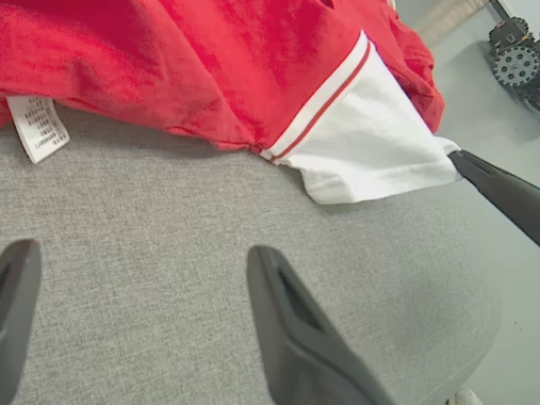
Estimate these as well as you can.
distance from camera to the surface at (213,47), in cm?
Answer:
25.2cm
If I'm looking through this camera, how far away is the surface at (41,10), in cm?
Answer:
15.3cm
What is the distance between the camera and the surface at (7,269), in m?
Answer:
0.084m
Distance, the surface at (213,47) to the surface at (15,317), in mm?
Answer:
199mm
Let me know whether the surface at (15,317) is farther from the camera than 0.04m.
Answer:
yes
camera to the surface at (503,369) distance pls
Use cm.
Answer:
127.6cm
